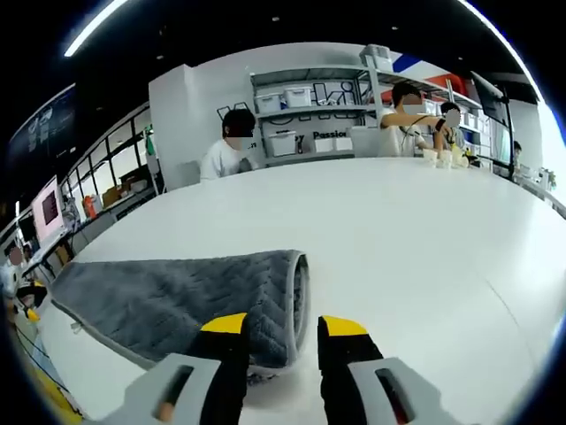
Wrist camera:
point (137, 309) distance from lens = 16.3cm.
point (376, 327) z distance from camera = 13.8cm.
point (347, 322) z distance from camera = 9.0cm.
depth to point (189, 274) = 22.5cm.
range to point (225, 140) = 117.2cm.
